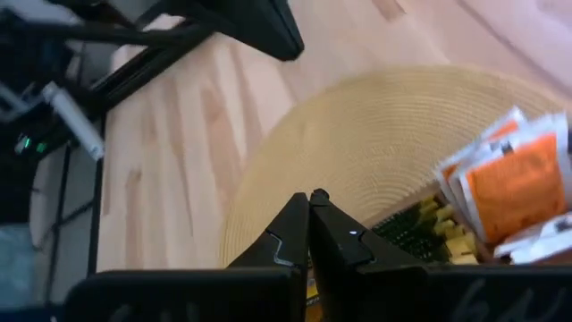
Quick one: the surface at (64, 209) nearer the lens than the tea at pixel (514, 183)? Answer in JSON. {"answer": false}
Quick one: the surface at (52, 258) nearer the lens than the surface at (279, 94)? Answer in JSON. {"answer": false}
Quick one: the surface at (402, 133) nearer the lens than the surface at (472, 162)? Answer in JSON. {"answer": false}
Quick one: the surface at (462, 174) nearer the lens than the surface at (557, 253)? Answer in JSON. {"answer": false}
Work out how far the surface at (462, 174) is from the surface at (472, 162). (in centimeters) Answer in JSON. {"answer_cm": 0.9}
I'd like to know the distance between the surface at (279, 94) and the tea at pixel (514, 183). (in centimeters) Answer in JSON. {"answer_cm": 27.7}
